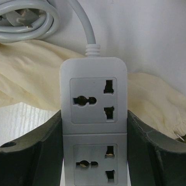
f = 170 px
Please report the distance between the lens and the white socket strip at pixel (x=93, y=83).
The distance from the camera to the white socket strip at pixel (x=93, y=83) is 11.8 centimeters.
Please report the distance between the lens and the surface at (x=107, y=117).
The distance from the camera to the surface at (x=107, y=117) is 12.0 centimeters.
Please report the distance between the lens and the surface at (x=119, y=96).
The distance from the camera to the surface at (x=119, y=96) is 11.8 centimeters.
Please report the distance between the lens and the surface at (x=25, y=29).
The distance from the camera to the surface at (x=25, y=29) is 16.0 centimeters.
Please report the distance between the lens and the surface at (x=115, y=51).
The distance from the camera to the surface at (x=115, y=51) is 18.0 centimeters.
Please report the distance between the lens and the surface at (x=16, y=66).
The distance from the camera to the surface at (x=16, y=66) is 16.0 centimeters.
